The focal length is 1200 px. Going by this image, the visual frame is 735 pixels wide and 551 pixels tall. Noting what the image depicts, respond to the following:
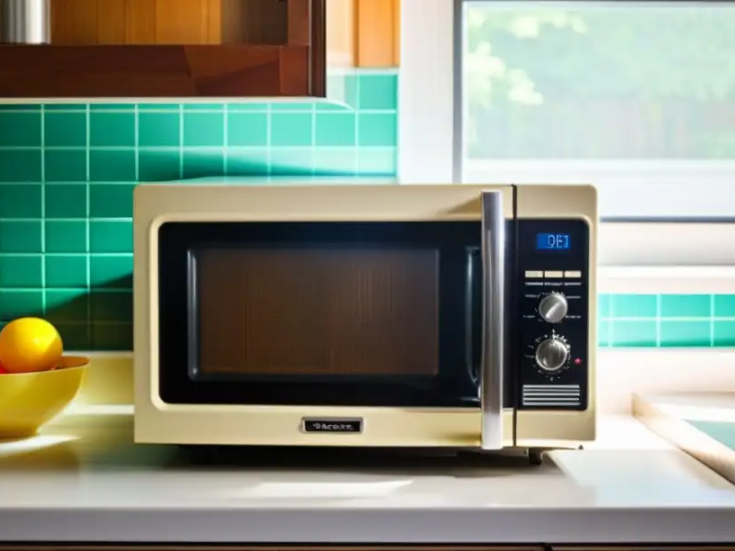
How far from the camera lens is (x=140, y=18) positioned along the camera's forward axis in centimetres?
162

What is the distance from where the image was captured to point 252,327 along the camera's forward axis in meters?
1.46

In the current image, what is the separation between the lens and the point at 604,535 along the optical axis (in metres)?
1.30

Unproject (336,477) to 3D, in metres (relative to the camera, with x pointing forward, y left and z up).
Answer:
(1.42, 0.04, -0.24)

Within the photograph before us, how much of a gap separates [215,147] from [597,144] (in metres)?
0.63

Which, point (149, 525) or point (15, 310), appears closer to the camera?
point (149, 525)

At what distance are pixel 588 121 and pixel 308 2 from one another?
0.69 meters

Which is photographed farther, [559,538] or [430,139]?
[430,139]

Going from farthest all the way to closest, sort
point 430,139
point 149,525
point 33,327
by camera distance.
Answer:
point 430,139 > point 33,327 > point 149,525

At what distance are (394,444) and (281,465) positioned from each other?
0.15 meters

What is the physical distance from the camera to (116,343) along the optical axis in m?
1.91

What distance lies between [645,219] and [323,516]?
0.93 metres

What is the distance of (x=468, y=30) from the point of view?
6.50 feet

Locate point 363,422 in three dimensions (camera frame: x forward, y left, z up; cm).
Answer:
(143, 0, -18)

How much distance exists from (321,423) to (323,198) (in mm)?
269

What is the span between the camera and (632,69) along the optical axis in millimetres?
1996

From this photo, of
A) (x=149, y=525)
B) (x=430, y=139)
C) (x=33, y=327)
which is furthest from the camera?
(x=430, y=139)

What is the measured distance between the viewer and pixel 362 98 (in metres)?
1.89

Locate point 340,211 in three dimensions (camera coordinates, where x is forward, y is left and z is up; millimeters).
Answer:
(1420, 33, 76)

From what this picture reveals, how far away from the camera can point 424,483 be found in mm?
1393

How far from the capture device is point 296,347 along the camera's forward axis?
1.46m

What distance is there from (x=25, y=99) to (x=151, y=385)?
405mm
